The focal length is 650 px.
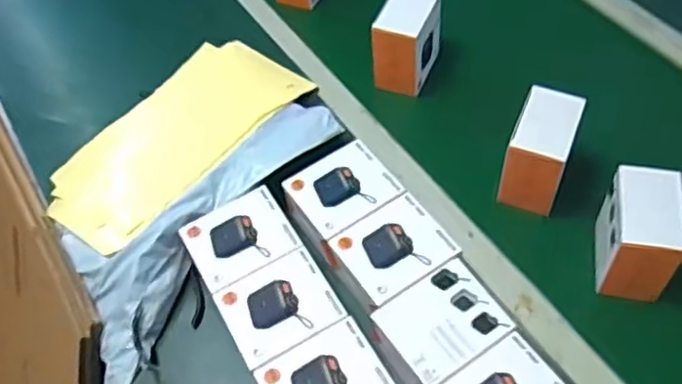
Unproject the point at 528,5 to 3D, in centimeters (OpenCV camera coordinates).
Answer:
(29.1, -28.9, 101.3)

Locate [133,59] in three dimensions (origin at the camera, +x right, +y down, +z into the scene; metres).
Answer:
(-0.322, -0.206, 1.018)

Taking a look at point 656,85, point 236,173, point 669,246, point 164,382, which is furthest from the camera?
point 656,85

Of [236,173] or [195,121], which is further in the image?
[195,121]

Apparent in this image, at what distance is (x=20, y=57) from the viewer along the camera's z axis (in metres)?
1.009

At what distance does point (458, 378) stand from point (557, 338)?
144 millimetres

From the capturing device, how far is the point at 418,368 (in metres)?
0.619

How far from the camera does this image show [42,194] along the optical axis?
0.840 metres

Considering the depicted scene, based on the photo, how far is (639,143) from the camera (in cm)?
90.9

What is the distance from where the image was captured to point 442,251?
2.272 feet

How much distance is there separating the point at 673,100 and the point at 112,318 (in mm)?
757

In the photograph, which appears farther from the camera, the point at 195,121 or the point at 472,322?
the point at 195,121

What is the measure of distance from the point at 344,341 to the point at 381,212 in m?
0.156

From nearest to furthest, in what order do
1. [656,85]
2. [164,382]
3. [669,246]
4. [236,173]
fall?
[669,246]
[164,382]
[236,173]
[656,85]

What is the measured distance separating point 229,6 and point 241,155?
1.239ft

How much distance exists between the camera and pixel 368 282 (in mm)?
678

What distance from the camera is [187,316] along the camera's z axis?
0.737m

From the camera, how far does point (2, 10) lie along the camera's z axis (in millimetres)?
1064

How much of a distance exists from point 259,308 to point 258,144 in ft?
0.718

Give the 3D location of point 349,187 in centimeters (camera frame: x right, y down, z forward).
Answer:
(1.0, -0.6, 74.7)

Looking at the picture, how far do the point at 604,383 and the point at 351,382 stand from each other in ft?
0.860

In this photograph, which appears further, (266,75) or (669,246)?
(266,75)

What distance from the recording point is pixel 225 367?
2.302ft
